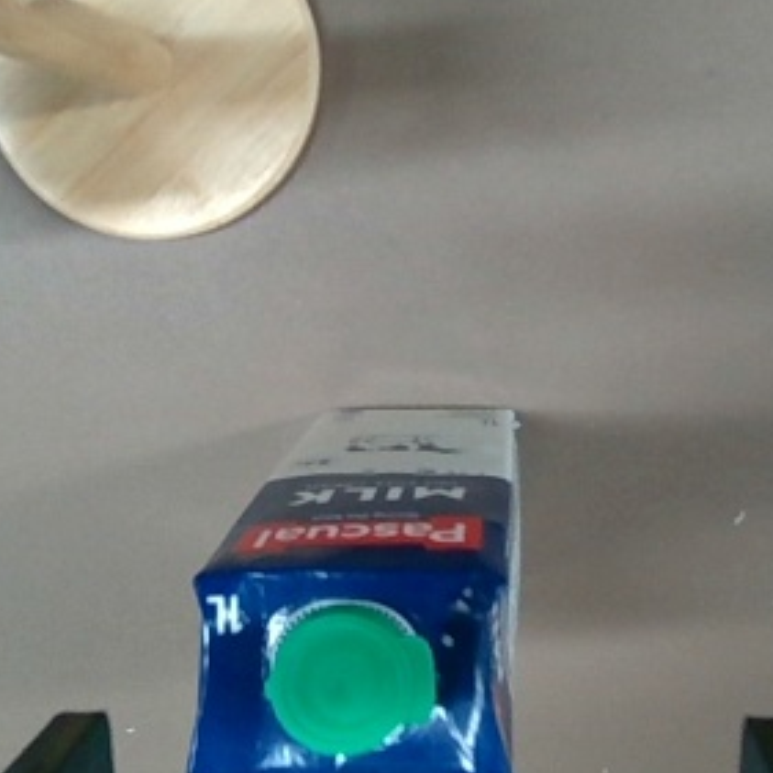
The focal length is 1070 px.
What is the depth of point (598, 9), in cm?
39.5
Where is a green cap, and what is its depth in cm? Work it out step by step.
Position in the image: (353, 675)
Endpoints: (268, 679), (433, 679)
Apparent size = 433 − 268 = 165 px
Real size ≈ 3.5 cm
Depth = focal length × real size / apparent size = 1070 × 3.5 / 165 = 22.7 cm
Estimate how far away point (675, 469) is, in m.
0.423
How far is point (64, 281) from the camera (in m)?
0.412
